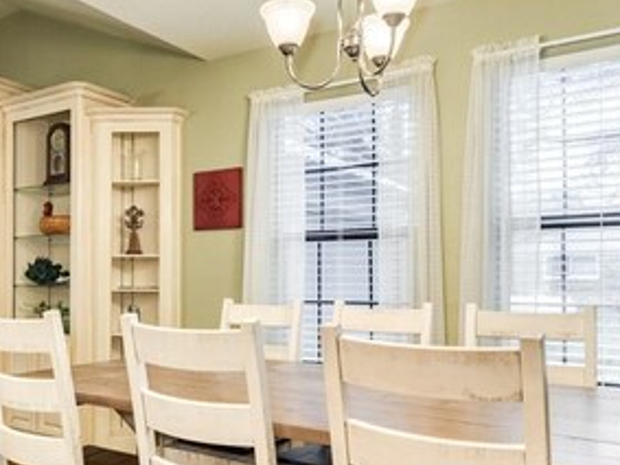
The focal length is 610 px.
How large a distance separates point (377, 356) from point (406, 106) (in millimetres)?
2241

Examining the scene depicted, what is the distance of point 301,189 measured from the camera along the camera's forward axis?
11.3 feet

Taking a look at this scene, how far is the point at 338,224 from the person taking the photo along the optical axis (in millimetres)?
3416

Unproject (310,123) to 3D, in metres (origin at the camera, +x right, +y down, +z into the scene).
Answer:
(-0.03, -0.60, 3.50)

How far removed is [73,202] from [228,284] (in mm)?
1116

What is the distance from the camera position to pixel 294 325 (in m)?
2.63

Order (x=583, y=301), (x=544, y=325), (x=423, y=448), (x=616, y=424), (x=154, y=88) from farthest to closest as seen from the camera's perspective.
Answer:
(x=154, y=88)
(x=583, y=301)
(x=544, y=325)
(x=616, y=424)
(x=423, y=448)

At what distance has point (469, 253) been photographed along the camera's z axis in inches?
116

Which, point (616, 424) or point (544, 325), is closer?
point (616, 424)

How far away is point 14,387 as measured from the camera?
175cm

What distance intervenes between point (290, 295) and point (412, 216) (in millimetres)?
794

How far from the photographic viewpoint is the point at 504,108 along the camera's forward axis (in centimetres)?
297

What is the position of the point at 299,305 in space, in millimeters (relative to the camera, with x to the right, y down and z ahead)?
(-62, 322, 2619)

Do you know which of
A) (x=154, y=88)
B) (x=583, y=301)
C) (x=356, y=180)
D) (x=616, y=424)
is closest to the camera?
(x=616, y=424)

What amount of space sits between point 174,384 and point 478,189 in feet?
5.69

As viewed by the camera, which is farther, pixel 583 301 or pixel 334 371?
pixel 583 301

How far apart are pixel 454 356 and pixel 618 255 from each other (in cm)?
199

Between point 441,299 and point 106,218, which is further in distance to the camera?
point 106,218

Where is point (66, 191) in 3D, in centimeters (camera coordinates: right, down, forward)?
(-173, -28, 411)

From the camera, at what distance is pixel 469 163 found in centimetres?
300

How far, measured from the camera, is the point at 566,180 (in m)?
2.91

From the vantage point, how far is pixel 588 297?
9.30 feet

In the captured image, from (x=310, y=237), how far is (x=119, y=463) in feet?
5.80
